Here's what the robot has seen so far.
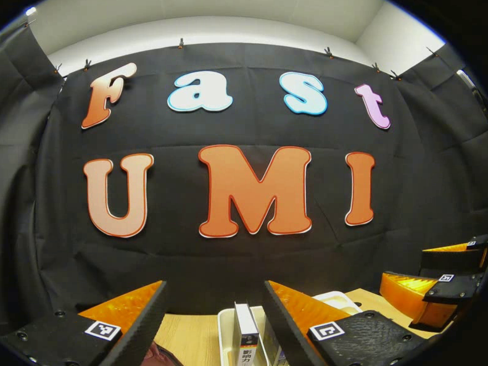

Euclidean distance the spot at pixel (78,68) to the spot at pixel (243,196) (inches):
46
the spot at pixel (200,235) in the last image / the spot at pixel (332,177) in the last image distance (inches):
20
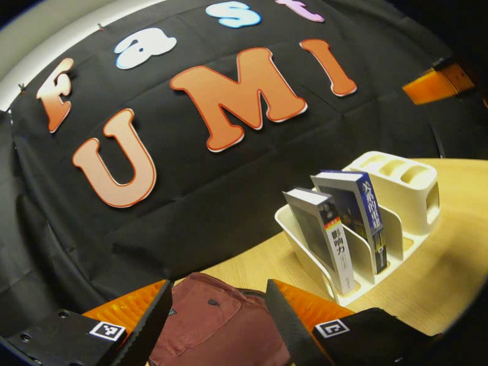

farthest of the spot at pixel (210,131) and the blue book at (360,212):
spot at pixel (210,131)
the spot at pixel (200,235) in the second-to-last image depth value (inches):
23
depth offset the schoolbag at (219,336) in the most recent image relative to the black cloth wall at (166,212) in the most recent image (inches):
-13
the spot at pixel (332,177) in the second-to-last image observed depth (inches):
26
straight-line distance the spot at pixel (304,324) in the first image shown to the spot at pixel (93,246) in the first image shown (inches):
31
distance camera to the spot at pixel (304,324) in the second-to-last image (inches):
3
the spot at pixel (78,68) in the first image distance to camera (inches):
24
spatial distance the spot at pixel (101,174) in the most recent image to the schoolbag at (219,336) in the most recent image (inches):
26
